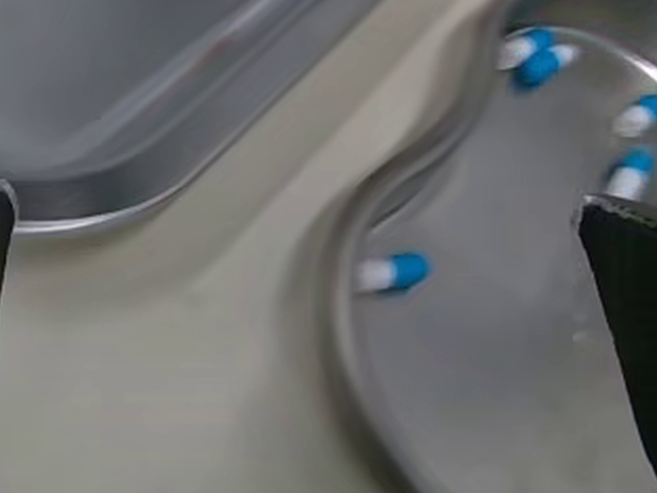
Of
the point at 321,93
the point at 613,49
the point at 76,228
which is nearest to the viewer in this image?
the point at 76,228

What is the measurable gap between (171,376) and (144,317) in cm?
1.4

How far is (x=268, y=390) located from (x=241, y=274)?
0.089 feet

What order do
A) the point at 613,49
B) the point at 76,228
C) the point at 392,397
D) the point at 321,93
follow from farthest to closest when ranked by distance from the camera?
1. the point at 613,49
2. the point at 321,93
3. the point at 392,397
4. the point at 76,228

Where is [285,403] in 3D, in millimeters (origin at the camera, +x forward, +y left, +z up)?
(183, 10, -34)

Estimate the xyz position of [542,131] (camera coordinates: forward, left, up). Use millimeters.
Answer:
(239, -60, 33)

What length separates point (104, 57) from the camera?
0.677ft

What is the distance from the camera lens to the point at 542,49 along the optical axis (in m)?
0.24

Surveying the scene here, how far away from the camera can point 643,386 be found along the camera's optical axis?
3.76 inches

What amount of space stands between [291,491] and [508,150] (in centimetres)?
11.0

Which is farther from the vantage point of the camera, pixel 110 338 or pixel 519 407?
pixel 519 407

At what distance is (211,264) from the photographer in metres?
0.19

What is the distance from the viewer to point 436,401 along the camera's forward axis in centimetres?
19.1

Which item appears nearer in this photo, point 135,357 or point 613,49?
point 135,357

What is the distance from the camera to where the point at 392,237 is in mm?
200

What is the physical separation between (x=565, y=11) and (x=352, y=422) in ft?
0.47

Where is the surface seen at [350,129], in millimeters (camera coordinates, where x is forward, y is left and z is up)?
(219, -5, 31)

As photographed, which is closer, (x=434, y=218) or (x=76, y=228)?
(x=76, y=228)

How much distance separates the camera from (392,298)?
19.6 cm

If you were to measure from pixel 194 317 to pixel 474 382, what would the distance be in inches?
2.62

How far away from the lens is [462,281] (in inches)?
8.17

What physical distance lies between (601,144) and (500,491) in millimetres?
110

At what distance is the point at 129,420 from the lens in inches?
6.69
